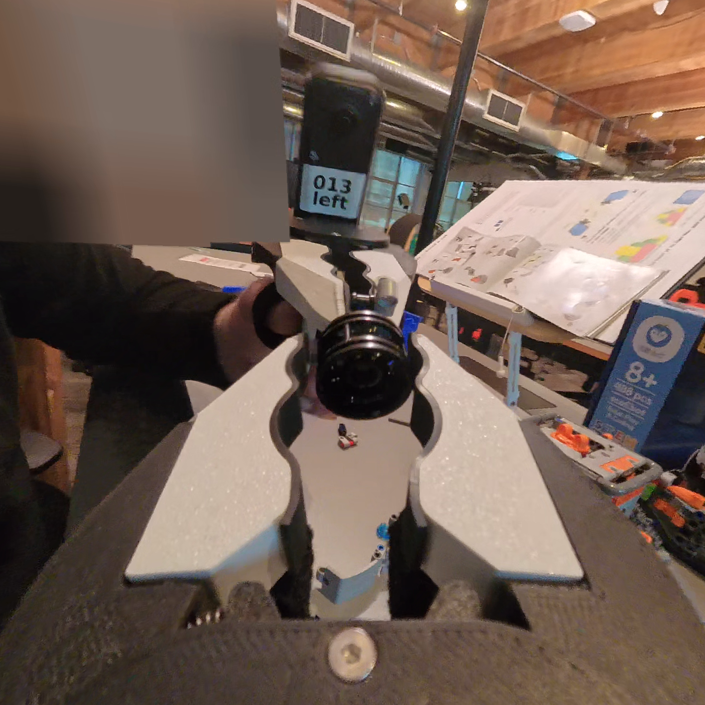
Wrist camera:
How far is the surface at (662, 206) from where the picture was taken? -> approximately 542 millimeters
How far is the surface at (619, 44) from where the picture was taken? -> approximately 4536 millimeters
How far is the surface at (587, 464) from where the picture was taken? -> approximately 279 millimeters
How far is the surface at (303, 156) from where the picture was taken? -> approximately 249 millimeters
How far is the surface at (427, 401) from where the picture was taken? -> approximately 100 millimeters
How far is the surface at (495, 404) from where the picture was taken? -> approximately 98 millimeters
